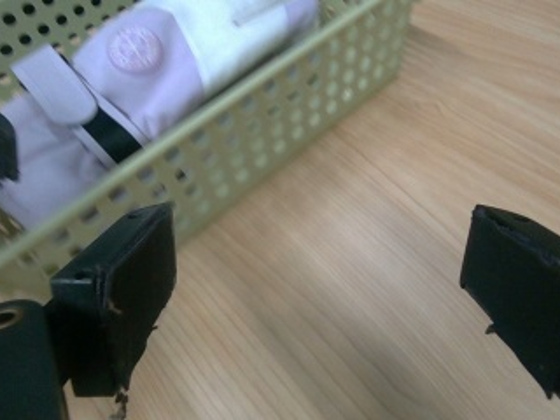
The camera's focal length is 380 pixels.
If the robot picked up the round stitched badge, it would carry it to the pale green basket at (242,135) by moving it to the right in the frame.
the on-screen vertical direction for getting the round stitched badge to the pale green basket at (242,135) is down
